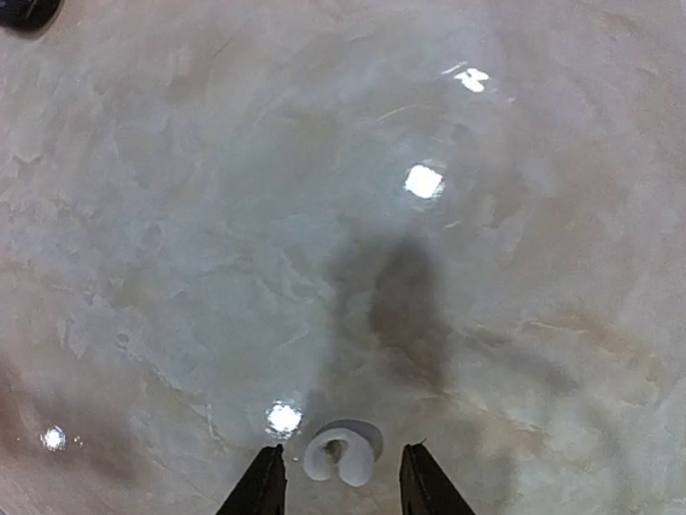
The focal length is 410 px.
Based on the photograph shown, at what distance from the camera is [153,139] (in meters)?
0.160

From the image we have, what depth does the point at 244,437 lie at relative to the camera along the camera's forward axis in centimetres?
16.0

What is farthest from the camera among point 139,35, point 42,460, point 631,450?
point 42,460

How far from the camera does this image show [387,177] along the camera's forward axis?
0.146 metres

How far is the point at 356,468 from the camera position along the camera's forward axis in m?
0.153

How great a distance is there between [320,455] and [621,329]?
132 millimetres

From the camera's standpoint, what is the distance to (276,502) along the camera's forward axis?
8.1 cm

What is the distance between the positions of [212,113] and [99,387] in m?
0.141

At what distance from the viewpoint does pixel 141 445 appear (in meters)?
0.169

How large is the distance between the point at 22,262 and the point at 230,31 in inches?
6.39

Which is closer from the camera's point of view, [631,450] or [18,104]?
[631,450]

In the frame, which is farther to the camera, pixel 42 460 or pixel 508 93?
pixel 42 460

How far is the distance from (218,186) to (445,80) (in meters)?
0.097

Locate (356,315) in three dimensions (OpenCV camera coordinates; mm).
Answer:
(5, 21, 150)

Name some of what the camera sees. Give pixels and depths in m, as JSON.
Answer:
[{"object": "white earbud", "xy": [356, 462], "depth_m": 0.153}]

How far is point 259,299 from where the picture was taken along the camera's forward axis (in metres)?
0.156

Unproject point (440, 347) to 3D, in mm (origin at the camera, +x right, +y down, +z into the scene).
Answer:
(36, 33, 146)

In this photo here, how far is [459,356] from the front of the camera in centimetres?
14.5
